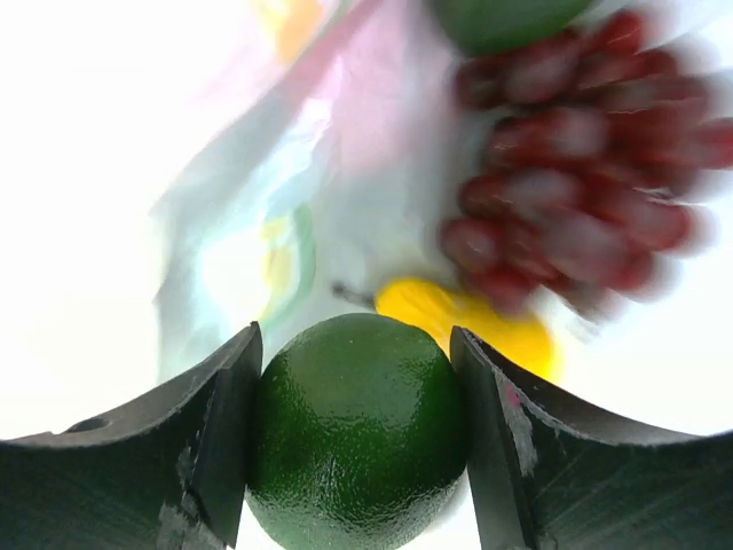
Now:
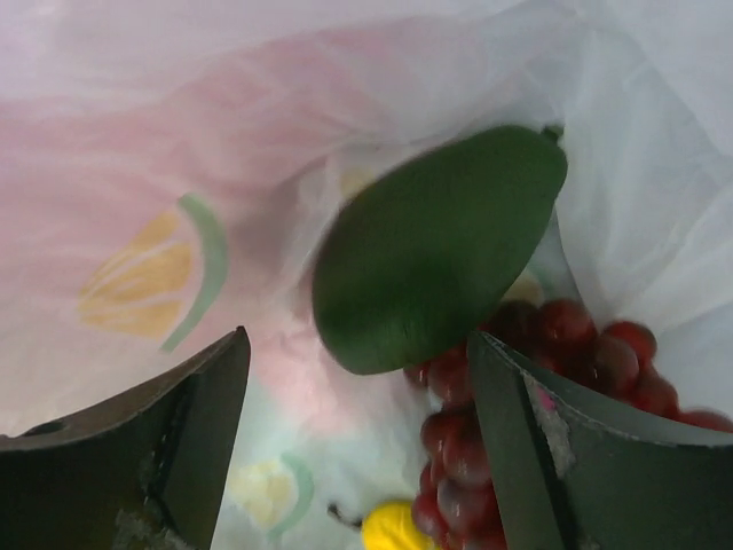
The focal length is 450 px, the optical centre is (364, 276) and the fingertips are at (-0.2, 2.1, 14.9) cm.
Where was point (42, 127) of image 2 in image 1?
out of view
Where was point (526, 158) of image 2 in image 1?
out of view
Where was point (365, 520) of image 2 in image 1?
[380, 294]
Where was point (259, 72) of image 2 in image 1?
out of view
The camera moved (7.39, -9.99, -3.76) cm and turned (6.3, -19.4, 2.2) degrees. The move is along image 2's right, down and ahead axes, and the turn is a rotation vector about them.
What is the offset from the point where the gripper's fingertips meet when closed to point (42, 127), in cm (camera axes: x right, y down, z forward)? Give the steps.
Match in image 1: out of view, so can't triangulate
Estimated depth: about 14.8 cm
Right of the camera = (x - centre x) * depth / focal length = (42 - 364) * 14.8 / 450 = -10.6 cm
Down from the camera = (y - centre y) * depth / focal length = (127 - 276) * 14.8 / 450 = -4.9 cm
From the fingertips = (right, down, depth) - fingertips = (-10.6, -4.9, 14.8) - (-0.2, 2.1, 14.9) = (-10.4, -7.0, -0.1) cm
If I closed now, would that point be between the fingertips? no
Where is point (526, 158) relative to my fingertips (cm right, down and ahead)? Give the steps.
Match in image 1: out of view, so can't triangulate
Estimated depth: about 14.6 cm
Right of the camera = (x - centre x) * depth / focal length = (526 - 364) * 14.6 / 450 = 5.3 cm
Down from the camera = (y - centre y) * depth / focal length = (158 - 276) * 14.6 / 450 = -3.8 cm
From the fingertips = (right, down, depth) - fingertips = (5.3, -3.8, 14.6) - (-0.2, 2.1, 14.9) = (5.5, -5.9, -0.3) cm
If I closed now, would that point be between the fingertips? no
